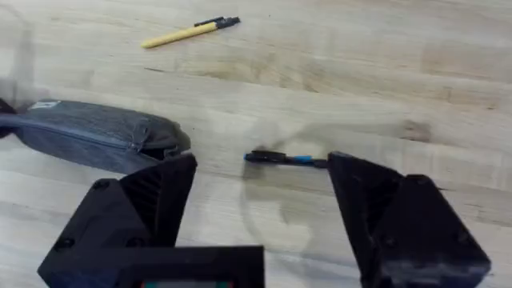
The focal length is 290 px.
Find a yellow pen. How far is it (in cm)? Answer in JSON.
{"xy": [206, 26], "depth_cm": 40.6}
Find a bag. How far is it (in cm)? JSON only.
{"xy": [109, 138], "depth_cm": 33.0}
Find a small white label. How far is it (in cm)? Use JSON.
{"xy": [40, 105], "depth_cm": 38.4}
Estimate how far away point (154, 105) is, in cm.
41.9
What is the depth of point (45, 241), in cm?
42.9
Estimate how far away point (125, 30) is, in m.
0.427
